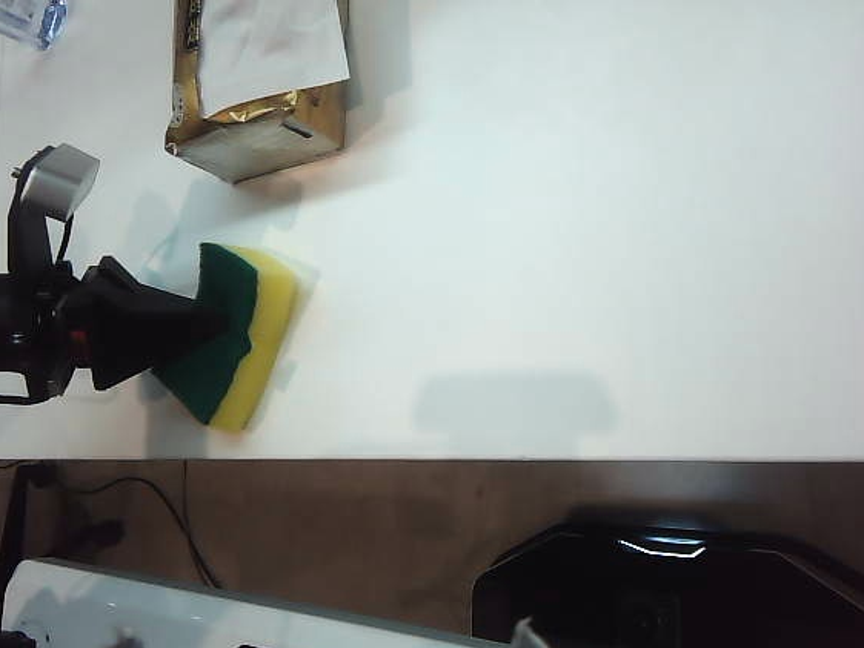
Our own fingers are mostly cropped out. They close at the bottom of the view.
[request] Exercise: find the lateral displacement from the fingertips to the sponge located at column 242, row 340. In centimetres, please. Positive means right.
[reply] -8.8
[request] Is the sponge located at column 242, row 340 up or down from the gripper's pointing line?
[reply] down
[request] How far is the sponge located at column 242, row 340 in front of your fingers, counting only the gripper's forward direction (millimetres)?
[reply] 295
